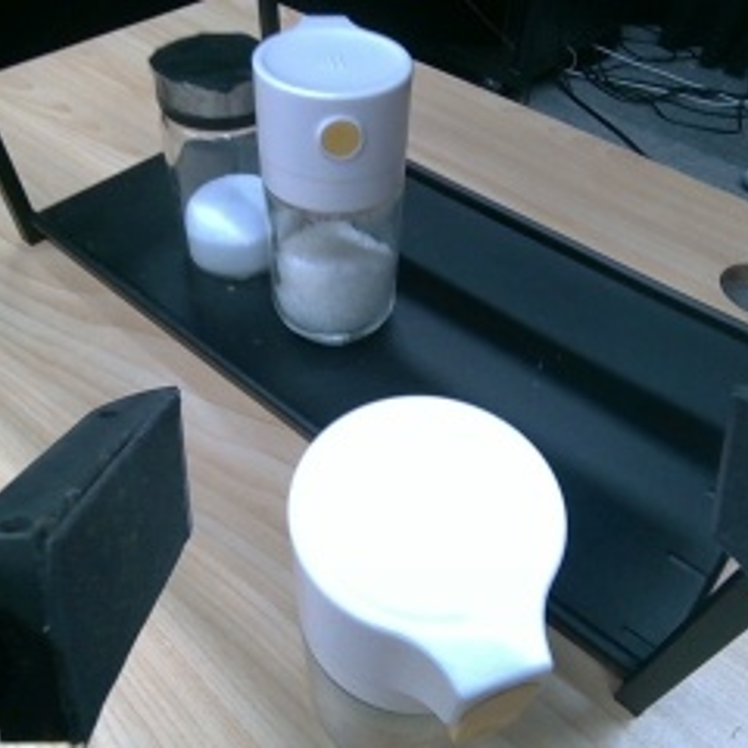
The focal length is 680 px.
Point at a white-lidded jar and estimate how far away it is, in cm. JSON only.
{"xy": [335, 70], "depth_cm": 24.5}
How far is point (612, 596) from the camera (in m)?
0.25
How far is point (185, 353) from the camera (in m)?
0.34
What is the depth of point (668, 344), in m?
0.34
